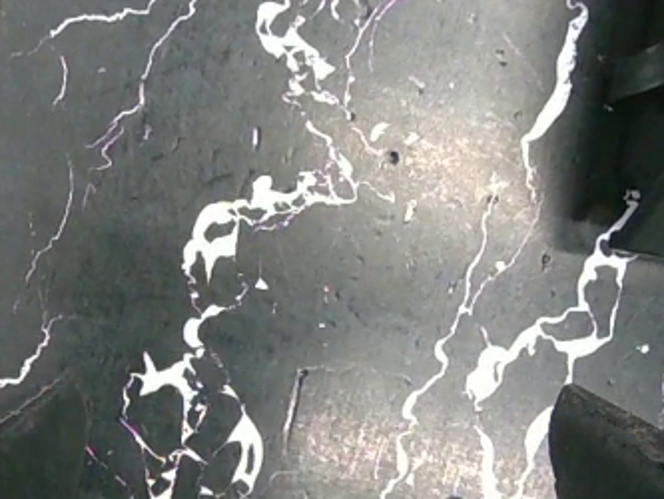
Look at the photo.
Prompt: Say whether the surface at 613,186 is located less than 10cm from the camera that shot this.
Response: No.

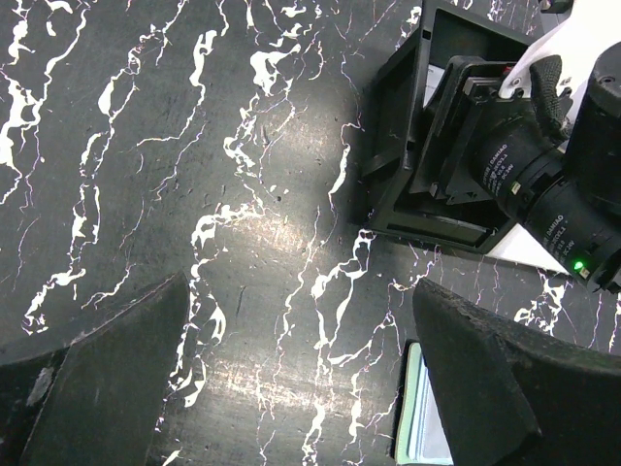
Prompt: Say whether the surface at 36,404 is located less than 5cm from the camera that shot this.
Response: No.

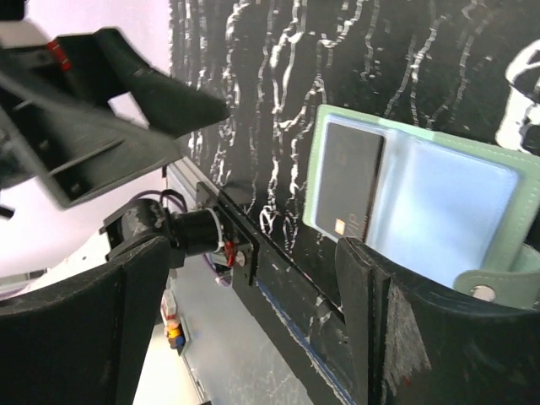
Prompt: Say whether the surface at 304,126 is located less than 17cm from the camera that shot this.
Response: No.

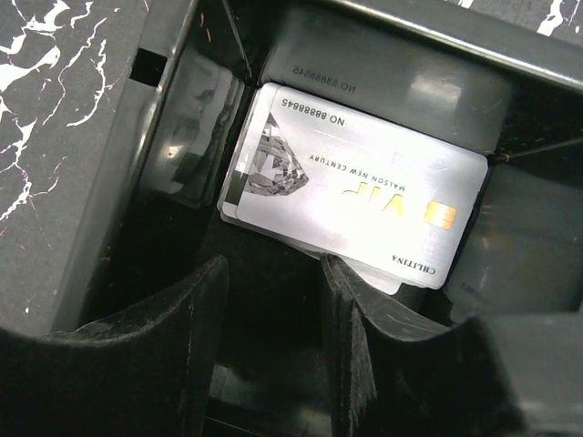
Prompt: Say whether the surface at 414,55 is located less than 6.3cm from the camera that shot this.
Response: No.

